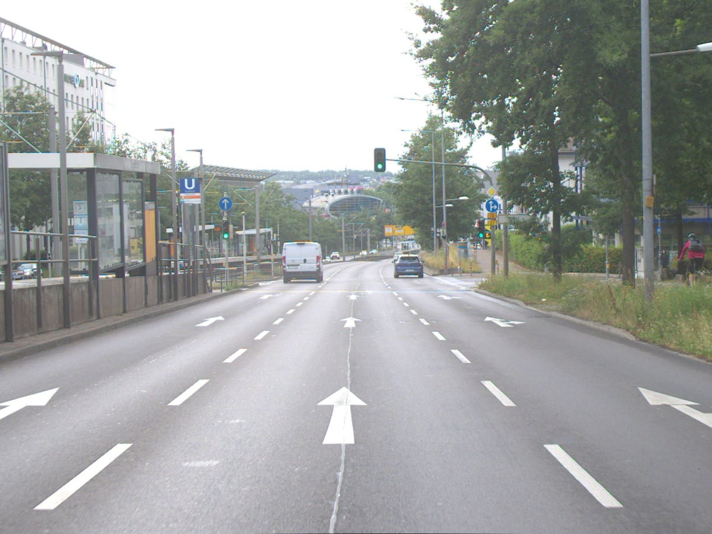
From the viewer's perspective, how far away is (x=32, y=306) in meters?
24.4

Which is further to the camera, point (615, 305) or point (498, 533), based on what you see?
point (615, 305)

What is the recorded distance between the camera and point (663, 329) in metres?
26.3

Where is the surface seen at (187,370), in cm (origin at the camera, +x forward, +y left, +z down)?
(1937, 214, 130)

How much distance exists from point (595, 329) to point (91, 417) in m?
17.1

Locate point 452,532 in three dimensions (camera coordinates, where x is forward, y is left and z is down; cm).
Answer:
(829, -52, 143)

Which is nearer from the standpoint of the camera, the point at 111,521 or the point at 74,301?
the point at 111,521

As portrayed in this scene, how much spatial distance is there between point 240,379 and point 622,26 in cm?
1676

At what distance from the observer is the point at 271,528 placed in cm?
838

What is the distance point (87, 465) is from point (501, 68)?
999 inches

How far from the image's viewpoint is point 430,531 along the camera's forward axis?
832 centimetres

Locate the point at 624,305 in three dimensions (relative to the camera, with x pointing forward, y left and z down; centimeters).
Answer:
(3140, -554, 78)

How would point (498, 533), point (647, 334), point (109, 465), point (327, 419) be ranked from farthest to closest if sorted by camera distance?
point (647, 334), point (327, 419), point (109, 465), point (498, 533)

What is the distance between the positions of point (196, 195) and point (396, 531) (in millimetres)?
45481

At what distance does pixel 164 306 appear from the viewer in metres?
38.0

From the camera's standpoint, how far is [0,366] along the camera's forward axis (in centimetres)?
1987

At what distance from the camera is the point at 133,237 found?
3514 cm

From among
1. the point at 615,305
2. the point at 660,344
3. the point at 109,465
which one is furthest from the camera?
the point at 615,305

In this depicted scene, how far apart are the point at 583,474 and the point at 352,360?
1083 centimetres

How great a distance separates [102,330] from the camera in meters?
27.3

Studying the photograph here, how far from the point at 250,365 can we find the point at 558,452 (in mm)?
9259

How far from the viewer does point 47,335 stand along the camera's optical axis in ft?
82.8

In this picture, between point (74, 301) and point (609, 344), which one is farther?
point (74, 301)
